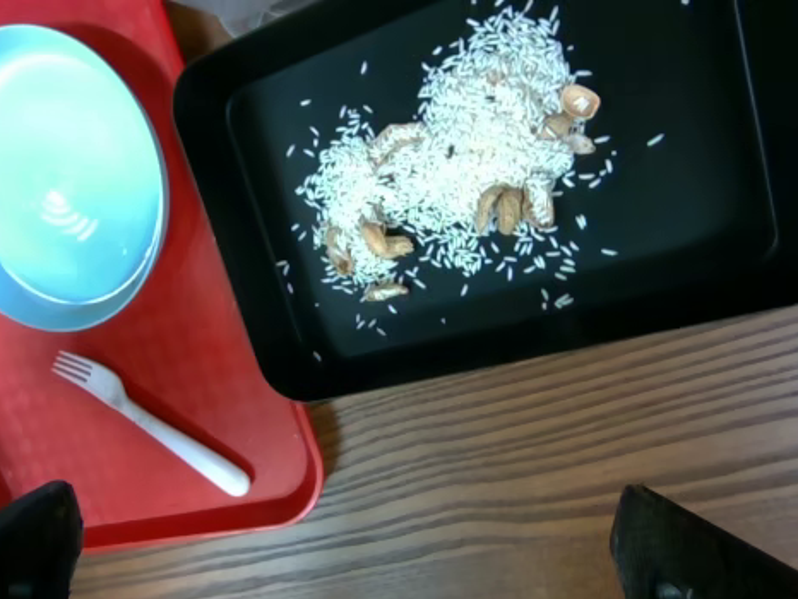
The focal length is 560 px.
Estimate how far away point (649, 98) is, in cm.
25.5
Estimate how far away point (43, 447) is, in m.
0.421
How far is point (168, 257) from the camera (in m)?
0.350
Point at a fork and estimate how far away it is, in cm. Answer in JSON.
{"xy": [74, 368], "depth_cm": 39.0}
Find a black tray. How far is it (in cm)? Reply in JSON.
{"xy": [718, 211], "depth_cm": 25.8}
